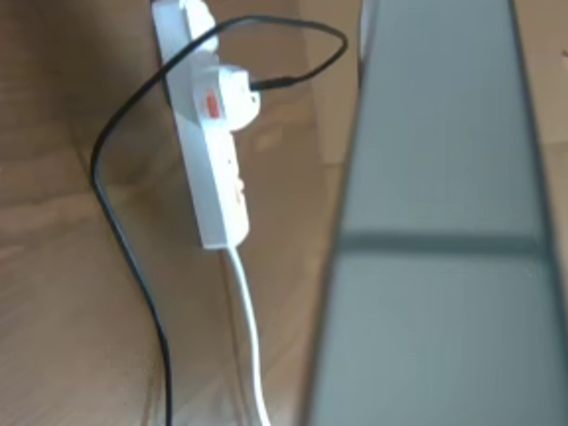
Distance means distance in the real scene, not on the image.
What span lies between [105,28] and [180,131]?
0.103 metres

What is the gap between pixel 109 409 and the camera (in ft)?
1.404

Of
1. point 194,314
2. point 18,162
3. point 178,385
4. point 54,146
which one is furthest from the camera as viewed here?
point 194,314

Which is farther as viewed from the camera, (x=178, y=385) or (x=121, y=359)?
(x=178, y=385)

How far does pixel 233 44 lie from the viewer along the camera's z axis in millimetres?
689

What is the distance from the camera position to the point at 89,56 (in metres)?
0.454

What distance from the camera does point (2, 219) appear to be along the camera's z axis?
364 mm

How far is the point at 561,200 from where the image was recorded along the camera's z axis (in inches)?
33.57

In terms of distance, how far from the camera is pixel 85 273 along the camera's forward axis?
422 mm

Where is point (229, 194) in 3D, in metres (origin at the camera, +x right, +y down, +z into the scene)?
(-0.043, -0.015, 0.575)

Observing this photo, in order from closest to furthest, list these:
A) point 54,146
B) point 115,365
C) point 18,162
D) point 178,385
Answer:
point 18,162 < point 54,146 < point 115,365 < point 178,385

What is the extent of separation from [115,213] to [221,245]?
125 mm

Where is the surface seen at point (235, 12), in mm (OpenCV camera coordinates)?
(-45, -208, 705)

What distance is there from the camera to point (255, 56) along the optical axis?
75.0 centimetres

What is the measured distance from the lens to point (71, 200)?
0.418 metres

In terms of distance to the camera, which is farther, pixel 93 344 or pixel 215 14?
pixel 215 14

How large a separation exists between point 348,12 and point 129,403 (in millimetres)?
652

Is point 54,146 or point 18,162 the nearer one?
point 18,162

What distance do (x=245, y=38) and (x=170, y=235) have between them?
0.960 ft

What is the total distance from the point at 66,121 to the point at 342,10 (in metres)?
0.587

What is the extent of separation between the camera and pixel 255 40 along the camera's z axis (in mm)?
755

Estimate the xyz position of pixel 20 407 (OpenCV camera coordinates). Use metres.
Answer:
(-0.133, 0.101, 0.358)

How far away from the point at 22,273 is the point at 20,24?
138 mm
